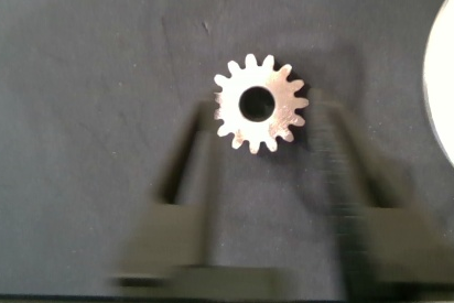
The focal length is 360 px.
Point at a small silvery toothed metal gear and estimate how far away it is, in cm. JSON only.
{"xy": [260, 105], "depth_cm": 16.7}
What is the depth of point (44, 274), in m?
0.196
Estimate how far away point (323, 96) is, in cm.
17.0
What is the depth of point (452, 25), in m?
0.154
